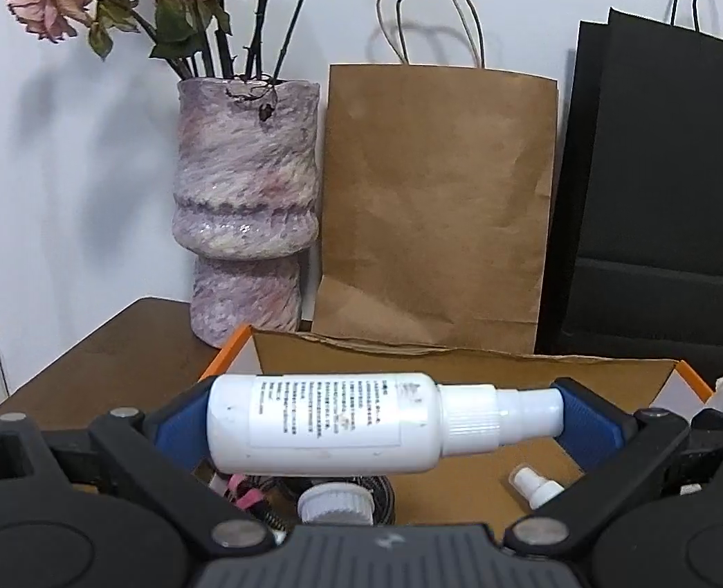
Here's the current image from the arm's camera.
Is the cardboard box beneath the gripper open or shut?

Open

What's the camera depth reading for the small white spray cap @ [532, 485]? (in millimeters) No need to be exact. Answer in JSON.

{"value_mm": 286}

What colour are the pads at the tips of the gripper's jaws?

Dark blue

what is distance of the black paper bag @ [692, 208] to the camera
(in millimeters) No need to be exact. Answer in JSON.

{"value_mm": 349}

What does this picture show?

A black gripper with blue pads holds a white bottle sideways above an open cardboard box, with a marbled vase of flowers and brown and black paper bags behind it.

